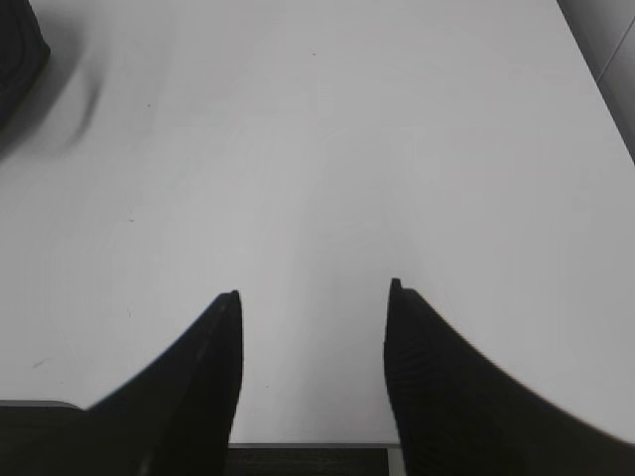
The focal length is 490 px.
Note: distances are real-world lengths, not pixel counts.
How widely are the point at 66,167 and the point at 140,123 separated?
0.075 meters

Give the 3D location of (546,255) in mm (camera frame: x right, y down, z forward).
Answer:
(175, 27, 379)

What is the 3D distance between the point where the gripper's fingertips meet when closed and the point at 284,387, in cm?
22.0

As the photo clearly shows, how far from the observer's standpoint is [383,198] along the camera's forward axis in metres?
0.409

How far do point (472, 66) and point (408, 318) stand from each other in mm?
460

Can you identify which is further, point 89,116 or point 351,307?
point 89,116

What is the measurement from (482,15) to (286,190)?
32.5 cm

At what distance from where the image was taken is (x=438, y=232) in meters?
0.390

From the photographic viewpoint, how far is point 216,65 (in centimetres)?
50.3

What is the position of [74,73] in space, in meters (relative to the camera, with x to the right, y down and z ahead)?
(-0.248, -0.148, 0.497)

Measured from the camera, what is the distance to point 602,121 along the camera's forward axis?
45.9 cm

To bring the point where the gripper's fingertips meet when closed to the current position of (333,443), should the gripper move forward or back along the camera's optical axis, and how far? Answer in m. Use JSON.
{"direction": "forward", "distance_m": 0.183}

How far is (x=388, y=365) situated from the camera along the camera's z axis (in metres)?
0.119

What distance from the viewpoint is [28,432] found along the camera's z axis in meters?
0.303

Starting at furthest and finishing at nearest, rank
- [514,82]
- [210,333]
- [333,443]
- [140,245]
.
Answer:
[514,82]
[140,245]
[333,443]
[210,333]

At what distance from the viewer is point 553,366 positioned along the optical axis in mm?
331

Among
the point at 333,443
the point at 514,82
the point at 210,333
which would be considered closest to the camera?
the point at 210,333

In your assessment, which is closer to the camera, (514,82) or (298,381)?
(298,381)

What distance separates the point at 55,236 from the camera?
38.8cm

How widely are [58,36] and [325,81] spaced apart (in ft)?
0.977

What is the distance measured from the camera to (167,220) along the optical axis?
39.7 centimetres

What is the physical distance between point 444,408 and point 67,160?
437mm

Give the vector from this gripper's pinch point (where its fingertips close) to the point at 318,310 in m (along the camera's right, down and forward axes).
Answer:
(0.001, 0.041, 0.232)

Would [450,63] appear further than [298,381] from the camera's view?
Yes

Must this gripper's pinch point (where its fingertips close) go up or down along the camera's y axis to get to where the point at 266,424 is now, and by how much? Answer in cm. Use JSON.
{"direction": "down", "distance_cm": 10.4}

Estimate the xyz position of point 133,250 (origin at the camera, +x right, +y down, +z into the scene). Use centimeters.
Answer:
(-14.5, 2.4, 38.1)

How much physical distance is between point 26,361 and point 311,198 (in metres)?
0.236
